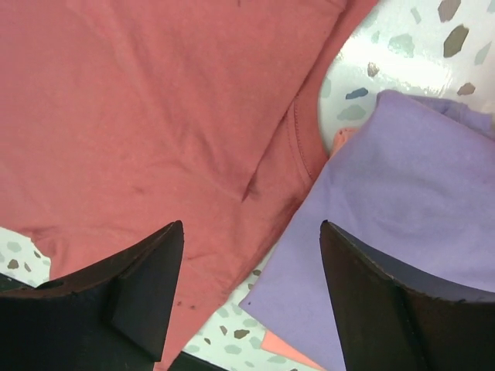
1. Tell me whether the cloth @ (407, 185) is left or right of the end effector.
right
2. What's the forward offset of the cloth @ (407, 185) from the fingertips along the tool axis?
0.044 m
